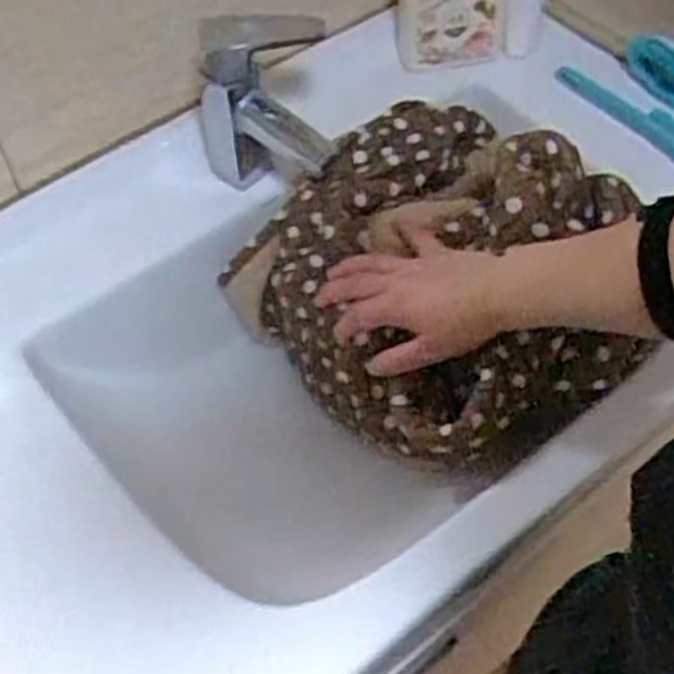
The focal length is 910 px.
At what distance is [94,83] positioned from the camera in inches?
32.05

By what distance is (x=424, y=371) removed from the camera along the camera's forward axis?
2.281ft

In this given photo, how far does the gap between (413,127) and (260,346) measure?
28.0cm

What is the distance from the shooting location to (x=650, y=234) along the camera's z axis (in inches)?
21.94

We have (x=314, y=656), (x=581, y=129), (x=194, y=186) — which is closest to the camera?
(x=314, y=656)

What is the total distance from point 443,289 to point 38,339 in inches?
14.41

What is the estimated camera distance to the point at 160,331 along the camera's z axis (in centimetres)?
87.8

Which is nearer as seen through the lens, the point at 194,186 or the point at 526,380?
the point at 526,380

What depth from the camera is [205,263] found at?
848 mm

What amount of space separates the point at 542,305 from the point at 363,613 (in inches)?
9.56

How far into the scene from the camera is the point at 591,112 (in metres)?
0.96

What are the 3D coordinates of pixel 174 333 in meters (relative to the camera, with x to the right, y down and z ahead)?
(-0.159, -0.004, 0.887)

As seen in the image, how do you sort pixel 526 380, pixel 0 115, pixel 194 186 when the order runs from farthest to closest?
pixel 194 186 → pixel 0 115 → pixel 526 380

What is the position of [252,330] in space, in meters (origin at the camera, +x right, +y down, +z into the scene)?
(-0.086, -0.007, 0.928)

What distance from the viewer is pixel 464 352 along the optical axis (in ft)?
2.23

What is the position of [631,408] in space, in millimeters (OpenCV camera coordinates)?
(226, 55, 707)

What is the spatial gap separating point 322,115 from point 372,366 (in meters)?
0.38

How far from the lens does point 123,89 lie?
0.83 metres

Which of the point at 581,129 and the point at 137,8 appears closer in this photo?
the point at 137,8

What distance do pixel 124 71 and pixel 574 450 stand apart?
0.52 metres

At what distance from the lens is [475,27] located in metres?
0.91

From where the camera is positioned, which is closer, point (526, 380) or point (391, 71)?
point (526, 380)

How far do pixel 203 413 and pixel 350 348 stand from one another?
0.900ft
